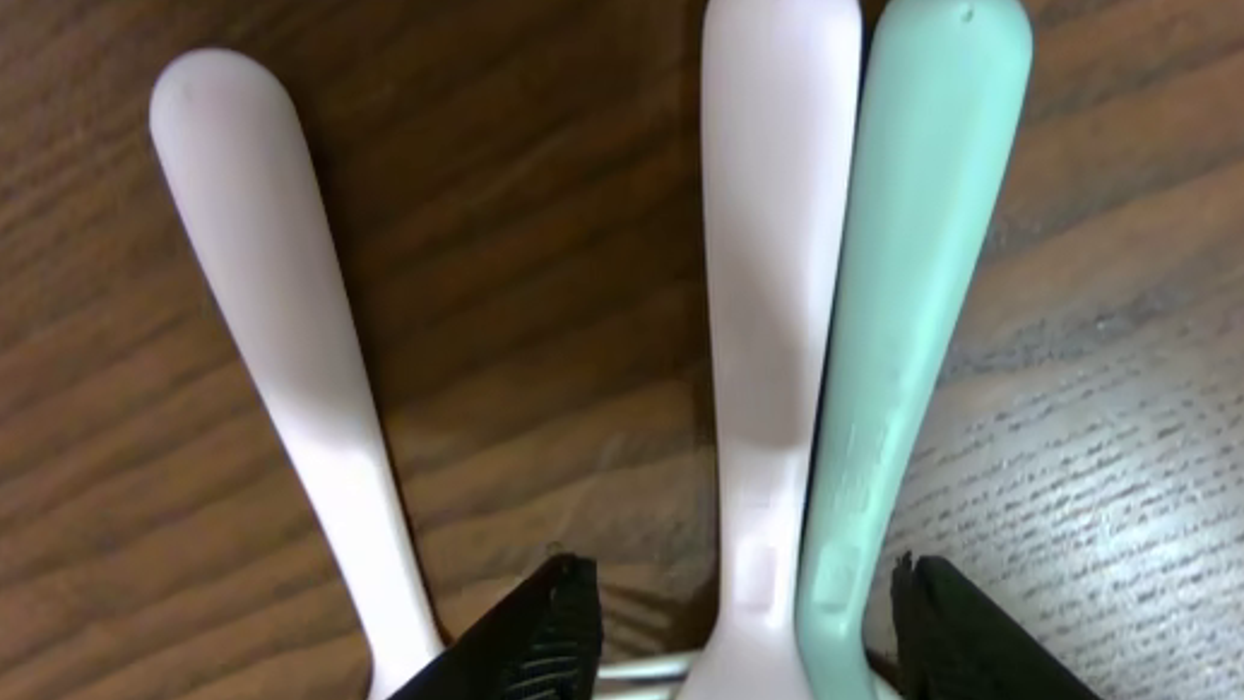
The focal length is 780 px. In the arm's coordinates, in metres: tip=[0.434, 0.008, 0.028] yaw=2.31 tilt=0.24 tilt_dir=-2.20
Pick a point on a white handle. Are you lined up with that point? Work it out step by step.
White handle: at (783, 15)
Where the gripper would land: (740, 485)
Error right in the image ≈ 0.005 m
Error up in the image ≈ 0.071 m
Image right, in the arm's axes = (cos(yaw), sin(yaw)) = (cos(2.31), sin(2.31)) = (-0.674, 0.739)
Image up, in the arm's axes = (-sin(yaw), cos(yaw)) = (-0.739, -0.674)
Move = error right × image right + error up × image up = 0.005 × (-0.674, 0.739) + 0.071 × (-0.739, -0.674) = (-0.056, -0.044) m
Target = tip + move = (0.434, 0.008) + (-0.056, -0.044) = (0.378, -0.036) m
Distance to move = √((-0.056)² + (-0.044)²) = 0.071 m
Lined up (within 0.02 m)? 0.071 ≥ 0.02, so no
